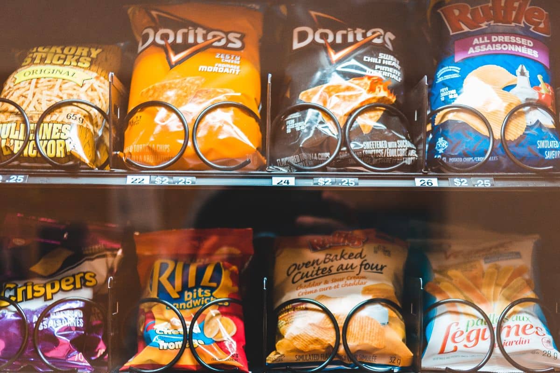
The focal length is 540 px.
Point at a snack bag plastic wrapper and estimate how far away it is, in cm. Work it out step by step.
Location: (196, 82)
Edges: (190, 168), (201, 2)
Size in pixels = √((201 − 190)² + (168 − 2)²) = 166 px
Physical size ≈ 22.1 cm
Distance from the camera = focal length × physical size ÷ size in pixels = 540 × 22.1 ÷ 166 = 71.9 cm
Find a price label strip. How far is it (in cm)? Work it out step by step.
Location: (471, 182)
Edges: (449, 182), (493, 183)
Size in pixels = √((493 − 449)² + (183 − 182)²) = 44 px
Physical size ≈ 5.4 cm
Distance from the camera = focal length × physical size ÷ size in pixels = 540 × 5.4 ÷ 44 = 66.3 cm
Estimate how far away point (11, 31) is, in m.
0.780
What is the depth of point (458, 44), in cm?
71.8
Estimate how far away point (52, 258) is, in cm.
74.5
